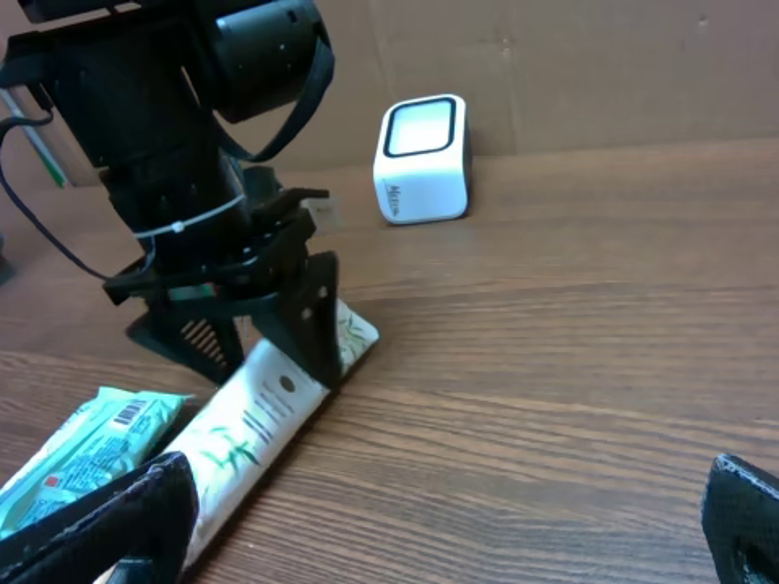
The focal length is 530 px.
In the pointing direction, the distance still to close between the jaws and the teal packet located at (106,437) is 189 mm.
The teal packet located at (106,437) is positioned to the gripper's left.
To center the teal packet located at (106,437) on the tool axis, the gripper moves 217 mm to the left and 152 mm down.
